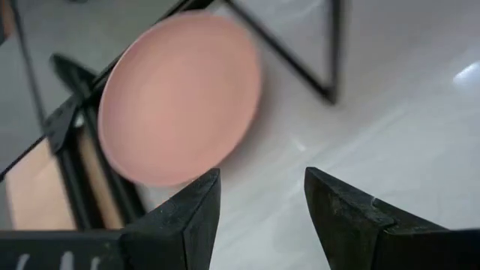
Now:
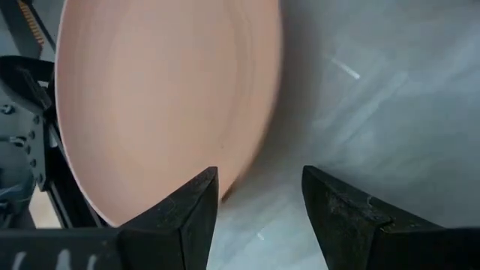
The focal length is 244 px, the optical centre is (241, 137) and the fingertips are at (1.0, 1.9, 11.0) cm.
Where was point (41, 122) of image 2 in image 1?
[74, 107]
